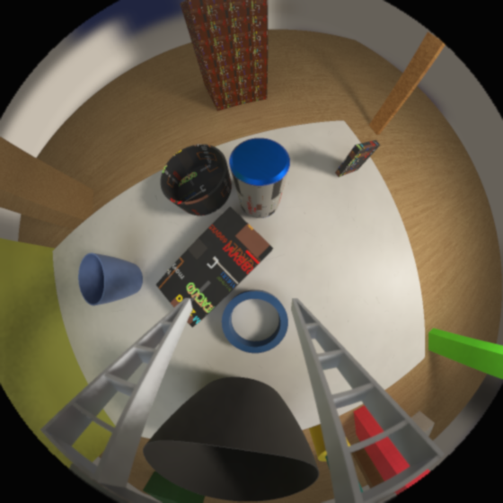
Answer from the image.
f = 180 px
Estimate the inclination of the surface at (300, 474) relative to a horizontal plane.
86 deg.

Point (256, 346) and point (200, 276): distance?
134 millimetres.

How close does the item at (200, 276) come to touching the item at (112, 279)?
51 millimetres.

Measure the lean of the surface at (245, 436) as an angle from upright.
2 deg.

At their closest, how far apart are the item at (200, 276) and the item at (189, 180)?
25 millimetres.

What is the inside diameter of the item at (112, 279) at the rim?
74 millimetres.

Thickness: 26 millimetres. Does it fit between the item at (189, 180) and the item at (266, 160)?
Nope.

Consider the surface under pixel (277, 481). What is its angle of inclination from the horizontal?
85 deg.

